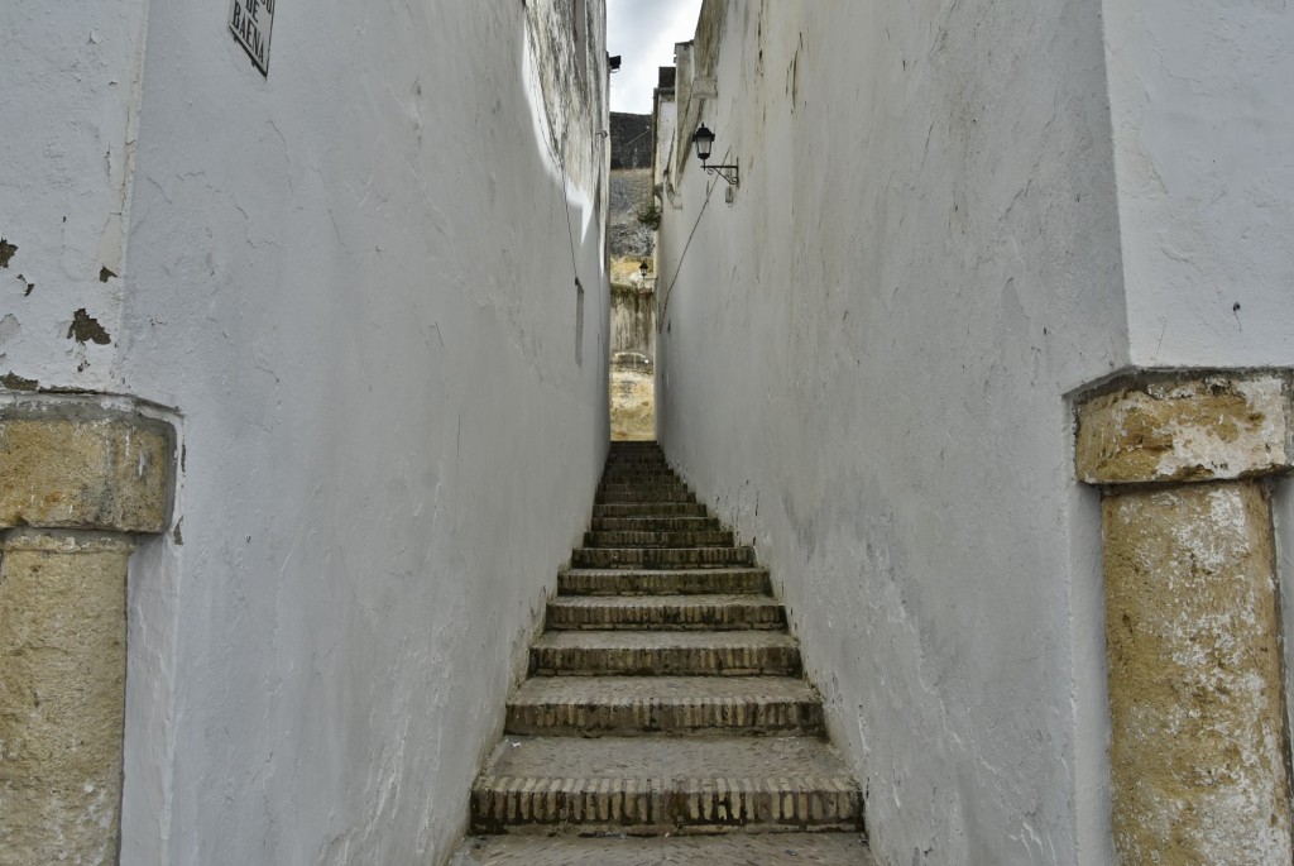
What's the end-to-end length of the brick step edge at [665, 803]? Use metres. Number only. 1.342
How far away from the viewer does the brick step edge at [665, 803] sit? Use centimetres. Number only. 343.0
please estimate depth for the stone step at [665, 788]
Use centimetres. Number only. 345.1
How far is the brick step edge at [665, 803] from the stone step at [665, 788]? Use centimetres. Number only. 5.1
